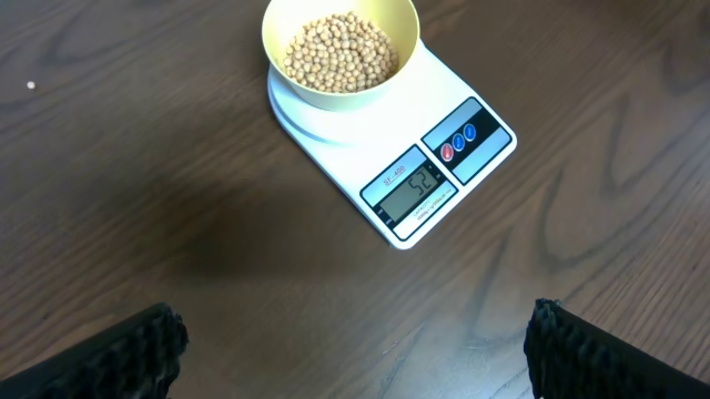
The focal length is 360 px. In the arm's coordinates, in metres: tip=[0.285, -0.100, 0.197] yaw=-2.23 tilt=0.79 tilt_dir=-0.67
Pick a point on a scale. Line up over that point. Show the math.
Scale: at (427, 178)
Going straight down, the gripper lands at: (353, 325)
Offset right in the picture ≈ 0.062 m
Offset up in the picture ≈ 0.118 m
Picture right, in the arm's axes = (cos(yaw), sin(yaw)) = (cos(-2.23), sin(-2.23)) = (-0.612, -0.790)
Picture up, in the arm's axes = (-sin(yaw), cos(yaw)) = (0.790, -0.612)
Move = offset right × picture right + offset up × picture up = 0.062 × (-0.612, -0.790) + 0.118 × (0.790, -0.612) = (0.055, -0.121) m
Target = tip + move = (0.285, -0.100) + (0.055, -0.121) = (0.340, -0.221) m
Length of the move = √(0.055² + (-0.121)²) = 0.133 m
Already lined up (within 0.02 m)? 0.133 ≥ 0.02, so no
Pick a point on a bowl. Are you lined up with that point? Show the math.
Bowl: at (341, 53)
Going straight down, the gripper lands at: (353, 325)
Offset right in the picture ≈ -0.012 m
Offset up in the picture ≈ 0.217 m
Picture right, in the arm's axes = (cos(yaw), sin(yaw)) = (cos(-2.23), sin(-2.23)) = (-0.612, -0.790)
Picture up, in the arm's axes = (-sin(yaw), cos(yaw)) = (0.790, -0.612)
Move = offset right × picture right + offset up × picture up = -0.012 × (-0.612, -0.790) + 0.217 × (0.790, -0.612) = (0.179, -0.123) m
Target = tip + move = (0.285, -0.100) + (0.179, -0.123) = (0.464, -0.223) m
Length of the move = √(0.179² + (-0.123)²) = 0.217 m
Lined up (within 0.02 m)? 0.217 ≥ 0.02, so no
